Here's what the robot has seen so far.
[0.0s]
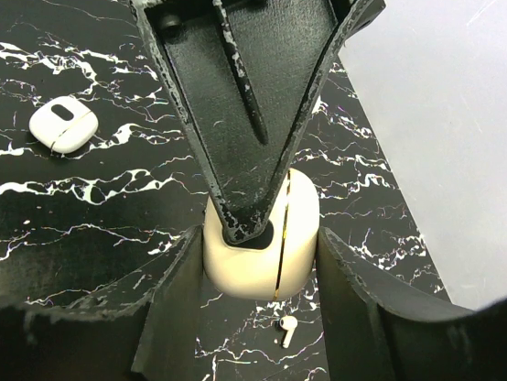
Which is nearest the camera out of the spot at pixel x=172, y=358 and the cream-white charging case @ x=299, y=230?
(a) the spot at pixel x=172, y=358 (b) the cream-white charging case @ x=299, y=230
a
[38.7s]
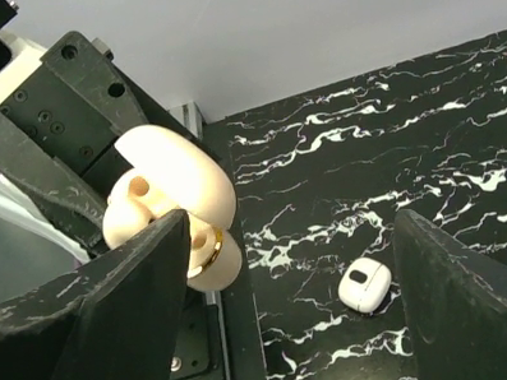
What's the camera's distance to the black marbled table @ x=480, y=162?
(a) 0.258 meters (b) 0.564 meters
b
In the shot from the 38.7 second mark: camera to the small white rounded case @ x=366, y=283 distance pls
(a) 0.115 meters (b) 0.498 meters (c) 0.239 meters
b
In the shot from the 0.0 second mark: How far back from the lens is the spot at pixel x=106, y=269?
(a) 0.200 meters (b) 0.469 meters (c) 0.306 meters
c
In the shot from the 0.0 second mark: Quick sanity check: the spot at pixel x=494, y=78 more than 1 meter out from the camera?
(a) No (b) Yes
a
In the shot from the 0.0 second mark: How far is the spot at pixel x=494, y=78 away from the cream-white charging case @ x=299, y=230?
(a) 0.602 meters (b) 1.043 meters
a
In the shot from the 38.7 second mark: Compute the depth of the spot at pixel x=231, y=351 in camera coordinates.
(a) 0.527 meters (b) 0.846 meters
a
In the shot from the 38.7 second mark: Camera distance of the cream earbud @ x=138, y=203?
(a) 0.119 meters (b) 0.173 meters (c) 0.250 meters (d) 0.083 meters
b
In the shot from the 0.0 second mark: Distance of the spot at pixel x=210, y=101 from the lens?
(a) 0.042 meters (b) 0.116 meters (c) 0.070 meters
b
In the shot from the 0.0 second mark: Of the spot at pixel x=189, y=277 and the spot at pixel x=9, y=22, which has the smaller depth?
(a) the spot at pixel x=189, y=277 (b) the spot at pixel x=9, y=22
a
